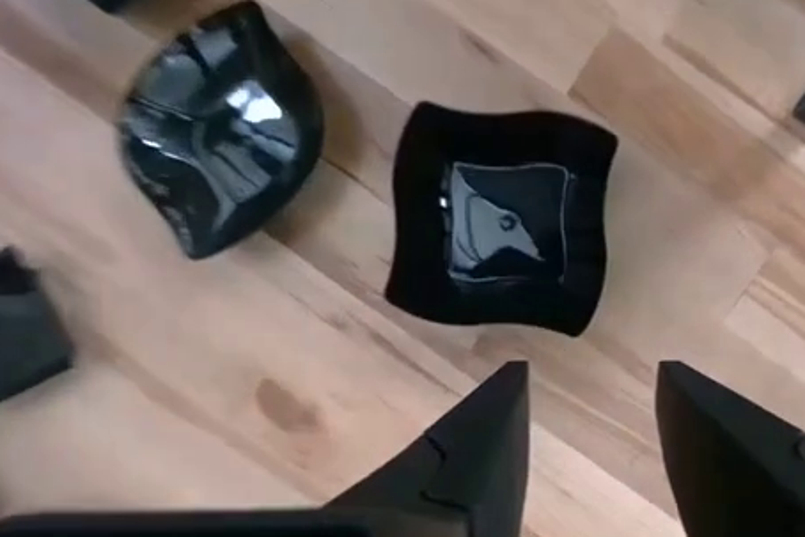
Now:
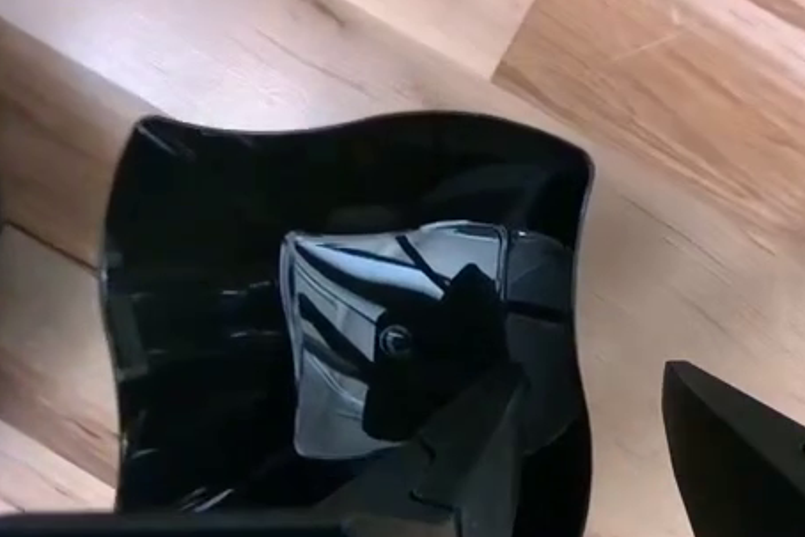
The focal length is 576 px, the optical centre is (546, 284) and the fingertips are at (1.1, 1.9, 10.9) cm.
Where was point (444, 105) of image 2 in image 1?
[543, 105]
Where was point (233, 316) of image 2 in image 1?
[434, 201]
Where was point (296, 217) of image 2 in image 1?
[467, 155]
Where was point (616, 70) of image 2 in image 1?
[628, 96]
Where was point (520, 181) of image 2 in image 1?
[580, 148]
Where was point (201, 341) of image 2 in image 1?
[425, 216]
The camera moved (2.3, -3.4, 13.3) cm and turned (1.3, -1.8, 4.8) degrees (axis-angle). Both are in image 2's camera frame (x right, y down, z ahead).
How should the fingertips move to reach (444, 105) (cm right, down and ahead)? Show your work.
In image 1: (543, 105)
Lens distortion: small
Without the rotation = (543, 105) rotated by (-1.3, 1.8, -4.8) degrees = (547, 119)
Parallax in x = 547 − 444 = 103 px
Pixels from centre = 547 − 546 = 1 px
Depth = (focal length × move right − pixels from centre × move ahead) ÷ parallax = (576 × 2.3 − 1 × 13.3) ÷ 103 = (1324.8 − 13.3) ÷ 103 = 1311.5 ÷ 103 = 12.7 cm
Right of the camera = (x − centre x) × depth ÷ focal length = (444 − 546) × 12.7 ÷ 576 = -2.2 cm
Down from the camera = (y − centre y) × depth ÷ focal length = (105 − 284) × 12.7 ÷ 576 = -3.9 cm
Offset = (right, down, depth) − fingertips = (-2.2, -3.9, 12.7) − (1.1, 1.9, 10.9) = (-3.3, -5.8, 1.8) cm
If I closed now, would that point be between the fingertips? no
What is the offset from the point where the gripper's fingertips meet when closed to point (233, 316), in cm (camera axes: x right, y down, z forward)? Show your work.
In image 1: (434, 201)
Lens distortion: small
Without the rotation = (434, 201) rotated by (-1.3, 1.8, -4.8) degrees = (447, 224)
Parallax in x = 447 − 233 = 214 px
Pixels from centre = 447 − 546 = -99 px
Depth = (focal length × move right − pixels from centre × move ahead) ÷ parallax = (576 × 2.3 − (-99) × 13.3) ÷ 214 = (1324.8 − (-1316.7)) ÷ 214 = 2641.5 ÷ 214 = 12.3 cm
Right of the camera = (x − centre x) × depth ÷ focal length = (233 − 546) × 12.3 ÷ 576 = -6.7 cm
Down from the camera = (y − centre y) × depth ÷ focal length = (316 − 284) × 12.3 ÷ 576 = 0.7 cm
Offset = (right, down, depth) − fingertips = (-6.7, 0.7, 12.3) − (1.1, 1.9, 10.9) = (-7.8, -1.2, 1.4) cm
If I closed now, would that point be between the fingertips? no
